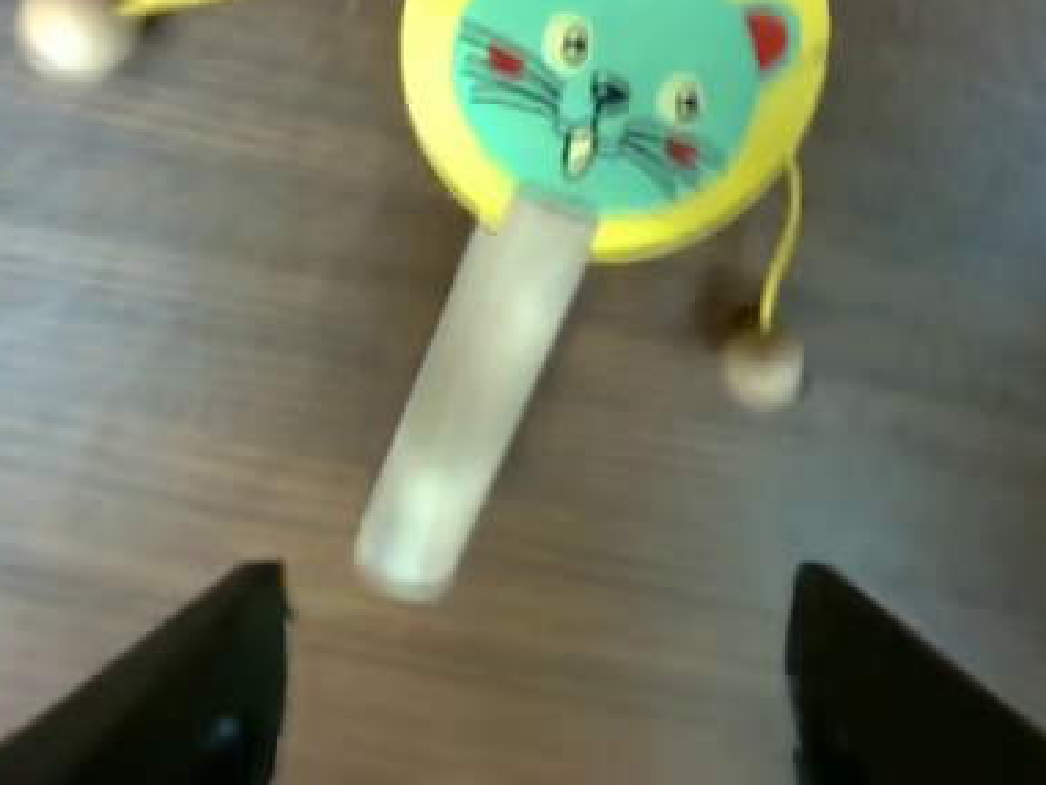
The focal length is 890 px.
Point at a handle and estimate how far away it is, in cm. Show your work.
Pixel: (473, 385)
Opposite edges: (416, 378), (521, 420)
Size in pixels = sqrt((521 - 416)**2 + (420 - 378)**2) = 113 px
True size ~ 1.5 cm
Distance from the camera = focal length * true size / size in pixels = 890 * 1.5 / 113 = 11.8 cm
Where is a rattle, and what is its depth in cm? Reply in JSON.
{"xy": [610, 28], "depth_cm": 10.0}
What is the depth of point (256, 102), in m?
0.11
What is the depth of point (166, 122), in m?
0.11
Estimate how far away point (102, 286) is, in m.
0.12
